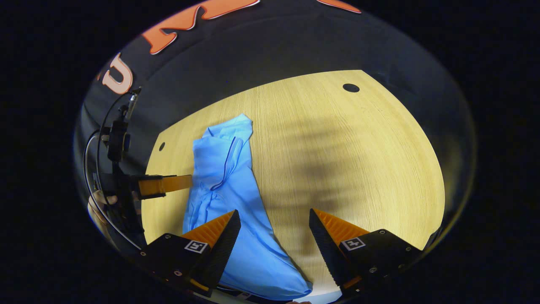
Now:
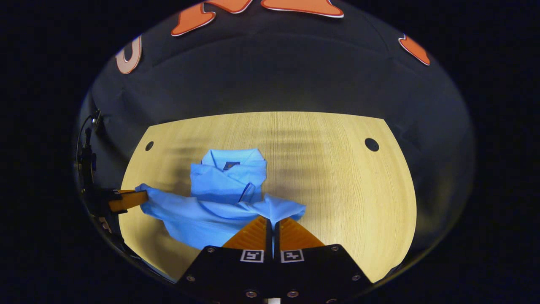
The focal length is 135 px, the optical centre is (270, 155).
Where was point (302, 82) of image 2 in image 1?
[262, 56]
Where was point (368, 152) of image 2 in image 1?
[348, 93]
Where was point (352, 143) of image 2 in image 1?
[329, 90]
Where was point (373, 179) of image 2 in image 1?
[360, 114]
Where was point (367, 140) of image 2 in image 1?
[345, 85]
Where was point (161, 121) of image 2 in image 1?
[168, 125]
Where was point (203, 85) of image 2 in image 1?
[190, 83]
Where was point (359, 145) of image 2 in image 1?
[337, 90]
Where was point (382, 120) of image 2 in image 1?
[360, 70]
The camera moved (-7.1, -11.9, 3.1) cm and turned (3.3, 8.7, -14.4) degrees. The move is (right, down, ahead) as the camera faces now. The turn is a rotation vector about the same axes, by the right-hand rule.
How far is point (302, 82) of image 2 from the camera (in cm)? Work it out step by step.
Match in image 1: (262, 56)
Lens distortion: too large to triangulate
Depth ≈ 30.4 cm
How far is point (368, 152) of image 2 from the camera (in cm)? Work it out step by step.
Match in image 1: (348, 93)
Lens distortion: too large to triangulate
Depth ≈ 33.4 cm
